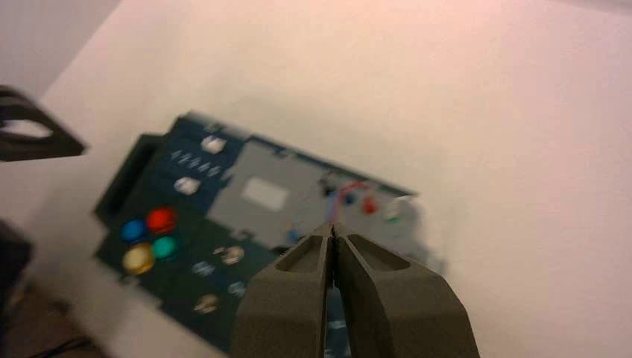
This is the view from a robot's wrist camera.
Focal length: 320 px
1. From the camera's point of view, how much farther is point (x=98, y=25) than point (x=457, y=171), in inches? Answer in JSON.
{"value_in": 10.4}
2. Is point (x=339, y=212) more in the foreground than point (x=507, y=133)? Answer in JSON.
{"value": true}
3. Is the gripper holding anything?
No, its fingers appear closed together with nothing visible between them.
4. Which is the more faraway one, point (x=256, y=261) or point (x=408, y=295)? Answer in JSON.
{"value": "point (x=256, y=261)"}
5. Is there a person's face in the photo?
No, there isn't.
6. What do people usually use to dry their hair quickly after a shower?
A hair dryer or a towel.
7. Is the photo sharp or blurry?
Most of the photo is blurry, while the gripper in the foreground is somewhat clearer.
